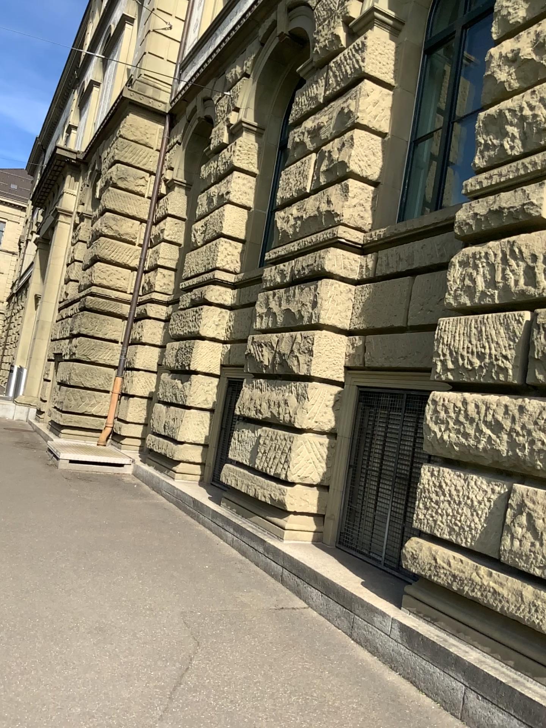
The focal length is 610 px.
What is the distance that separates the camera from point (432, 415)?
13.4 ft

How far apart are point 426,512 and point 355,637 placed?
3.15 feet

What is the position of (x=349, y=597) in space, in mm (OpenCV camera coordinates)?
(564, 1748, 4387)

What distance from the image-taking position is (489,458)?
3.65m

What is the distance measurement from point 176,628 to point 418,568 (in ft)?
5.21

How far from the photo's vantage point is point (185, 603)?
13.9 ft

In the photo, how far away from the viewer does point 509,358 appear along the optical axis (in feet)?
11.9

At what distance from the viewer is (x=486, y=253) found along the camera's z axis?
3922mm

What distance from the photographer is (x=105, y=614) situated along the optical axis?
3875 mm

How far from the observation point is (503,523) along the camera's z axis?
3453 mm

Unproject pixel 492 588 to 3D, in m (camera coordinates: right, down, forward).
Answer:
(1.23, 1.30, 3.39)

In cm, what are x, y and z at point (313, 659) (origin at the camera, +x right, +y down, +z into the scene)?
(25, 187, 372)

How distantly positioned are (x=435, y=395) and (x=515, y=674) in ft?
5.48

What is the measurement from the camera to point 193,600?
14.1ft

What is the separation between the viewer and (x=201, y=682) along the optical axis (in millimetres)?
3242

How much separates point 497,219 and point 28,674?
151 inches
